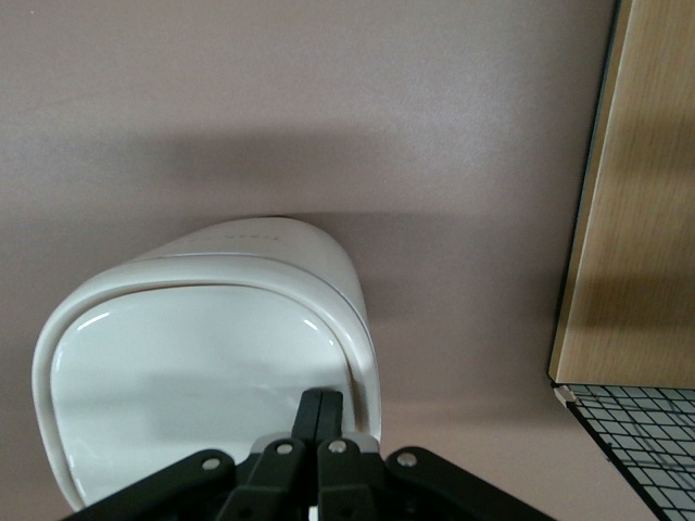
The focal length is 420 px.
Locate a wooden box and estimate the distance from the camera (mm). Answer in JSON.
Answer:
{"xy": [642, 194], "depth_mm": 252}

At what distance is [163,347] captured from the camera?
0.15m

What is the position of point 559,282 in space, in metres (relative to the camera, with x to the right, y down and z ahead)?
(0.142, 0.015, 0.286)

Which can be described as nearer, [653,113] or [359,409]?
[359,409]

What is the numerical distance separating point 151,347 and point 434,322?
19.6 cm

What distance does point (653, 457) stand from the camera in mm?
227

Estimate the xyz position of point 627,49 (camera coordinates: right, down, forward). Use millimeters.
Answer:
(153, -118, 231)

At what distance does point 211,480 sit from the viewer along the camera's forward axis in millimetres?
97

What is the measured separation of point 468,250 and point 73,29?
0.915 feet

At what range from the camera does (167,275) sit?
0.15 metres

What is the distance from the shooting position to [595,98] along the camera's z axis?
10.00 inches

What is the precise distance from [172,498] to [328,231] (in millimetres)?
202

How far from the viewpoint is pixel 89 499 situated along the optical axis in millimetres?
168

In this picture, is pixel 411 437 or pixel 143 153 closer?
pixel 143 153

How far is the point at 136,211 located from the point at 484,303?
24.4 centimetres

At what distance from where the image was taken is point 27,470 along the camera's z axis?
1.083 ft

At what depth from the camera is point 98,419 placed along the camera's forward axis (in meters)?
0.16

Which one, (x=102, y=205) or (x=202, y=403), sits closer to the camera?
(x=202, y=403)
